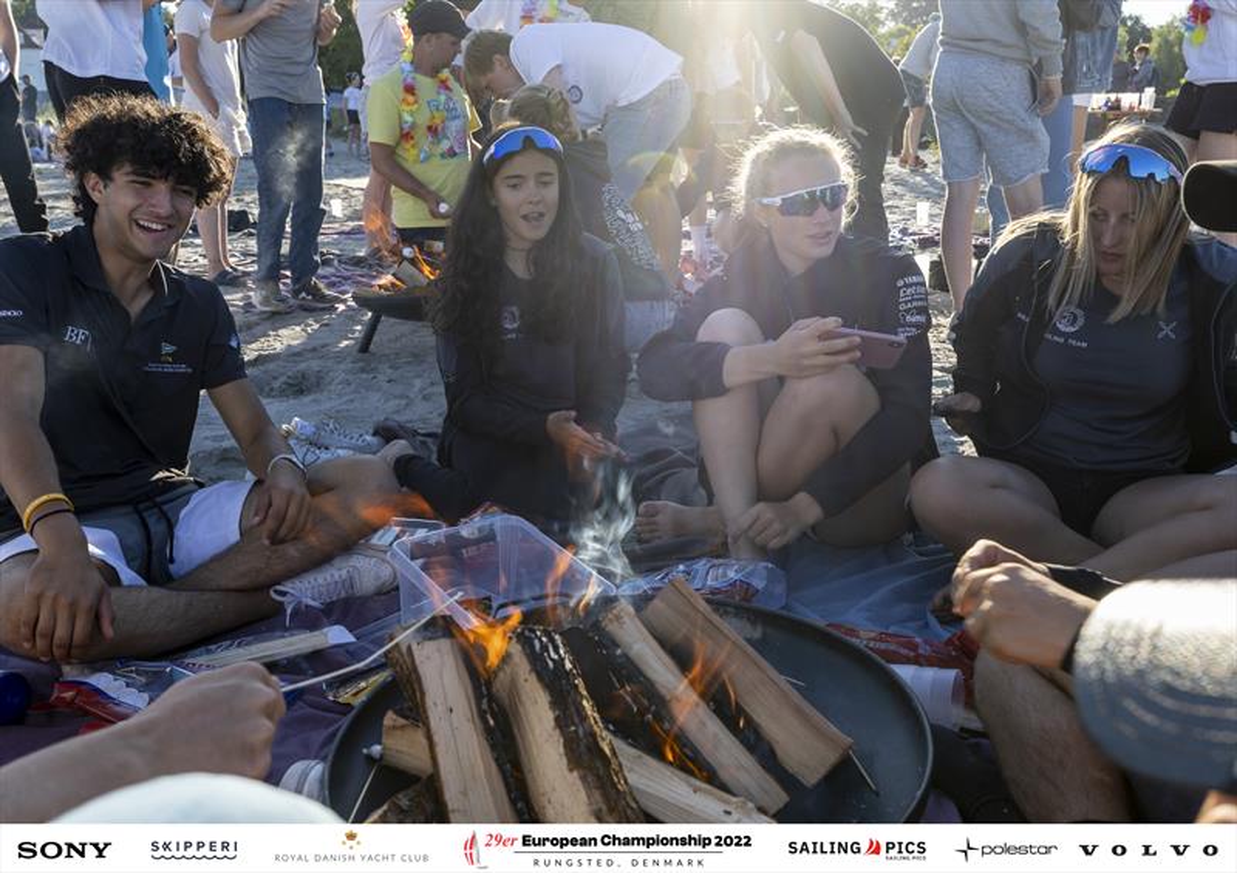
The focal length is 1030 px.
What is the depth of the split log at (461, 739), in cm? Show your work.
Opposite edges: (418, 632), (487, 823)
Real span across the line of sight ~ 34.0 cm
Span in pixels = sqrt((487 - 418)**2 + (823 - 632)**2) = 203 px
Distance from the camera = focal length * real span / span in pixels = 1030 * 34.0 / 203 = 172.5 cm
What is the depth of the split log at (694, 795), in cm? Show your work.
Opposite edges: (611, 741), (774, 820)
Real span across the line of sight ~ 30.1 cm
Span in pixels = sqrt((774 - 611)**2 + (820 - 741)**2) = 181 px
Distance from the camera = focal length * real span / span in pixels = 1030 * 30.1 / 181 = 171.3 cm
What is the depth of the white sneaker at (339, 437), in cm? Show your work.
Opposite edges: (286, 430), (382, 439)
Real span across the line of sight ~ 36.8 cm
Span in pixels = sqrt((382 - 286)**2 + (439 - 430)**2) = 96 px
Distance from the camera = focal length * real span / span in pixels = 1030 * 36.8 / 96 = 394.8 cm
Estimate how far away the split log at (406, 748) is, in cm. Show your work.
Opposite edges: (389, 711), (429, 775)
Real span across the line of sight ~ 13.3 cm
Span in pixels = sqrt((429 - 389)**2 + (775 - 711)**2) = 75 px
Distance from the camera = focal length * real span / span in pixels = 1030 * 13.3 / 75 = 182.7 cm
